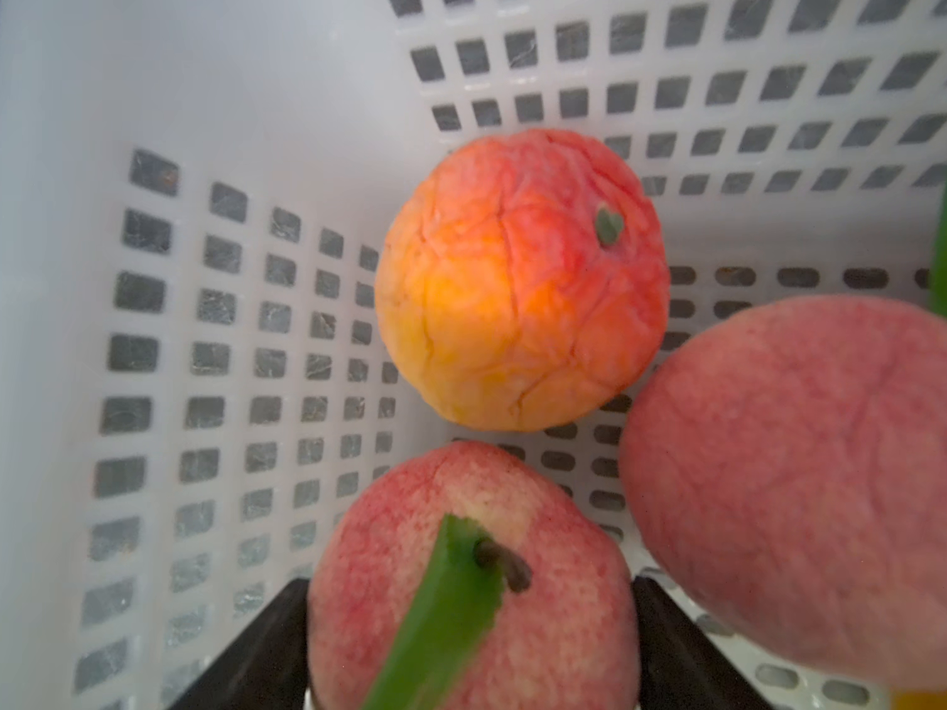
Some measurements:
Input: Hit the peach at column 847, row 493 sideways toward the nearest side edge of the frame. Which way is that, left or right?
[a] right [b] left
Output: a
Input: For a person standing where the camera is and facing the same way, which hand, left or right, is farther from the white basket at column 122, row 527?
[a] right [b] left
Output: a
